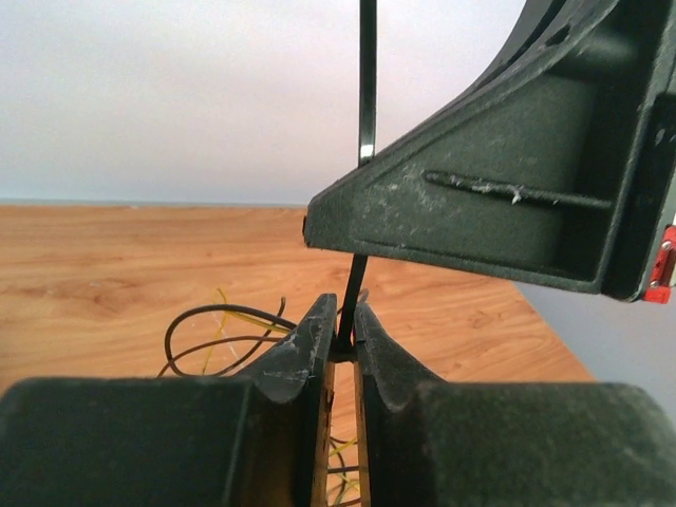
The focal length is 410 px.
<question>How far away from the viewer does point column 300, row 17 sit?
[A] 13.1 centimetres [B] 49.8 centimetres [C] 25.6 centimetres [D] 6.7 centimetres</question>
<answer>[B] 49.8 centimetres</answer>
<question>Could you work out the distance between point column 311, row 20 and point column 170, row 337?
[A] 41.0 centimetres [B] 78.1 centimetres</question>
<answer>[A] 41.0 centimetres</answer>
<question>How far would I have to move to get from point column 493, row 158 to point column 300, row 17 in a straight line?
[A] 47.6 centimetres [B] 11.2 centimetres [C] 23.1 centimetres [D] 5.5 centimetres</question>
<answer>[A] 47.6 centimetres</answer>
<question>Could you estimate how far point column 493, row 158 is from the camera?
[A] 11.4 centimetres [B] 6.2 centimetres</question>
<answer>[A] 11.4 centimetres</answer>
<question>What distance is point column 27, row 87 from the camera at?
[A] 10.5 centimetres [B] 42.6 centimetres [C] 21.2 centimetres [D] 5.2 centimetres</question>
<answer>[B] 42.6 centimetres</answer>
